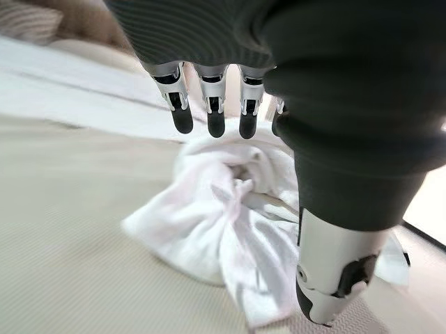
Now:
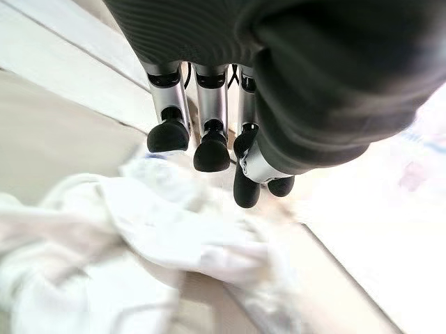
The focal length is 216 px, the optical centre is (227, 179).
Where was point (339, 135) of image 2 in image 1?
on the gripper
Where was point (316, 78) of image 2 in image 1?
on the gripper
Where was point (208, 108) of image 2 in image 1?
moved
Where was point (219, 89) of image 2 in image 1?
moved
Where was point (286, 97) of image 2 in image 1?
on the gripper
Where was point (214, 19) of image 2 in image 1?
on the gripper
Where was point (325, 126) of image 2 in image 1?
on the gripper
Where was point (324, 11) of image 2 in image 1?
on the gripper
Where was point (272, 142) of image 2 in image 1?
on the gripper
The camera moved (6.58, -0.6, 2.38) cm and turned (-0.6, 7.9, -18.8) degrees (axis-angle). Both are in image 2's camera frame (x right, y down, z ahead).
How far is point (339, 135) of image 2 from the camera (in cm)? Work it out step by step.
In image 1: it moves with the camera, so can't triangulate
Depth: about 5.9 cm
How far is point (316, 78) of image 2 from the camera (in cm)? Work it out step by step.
In image 1: it moves with the camera, so can't triangulate
Depth: about 4.9 cm
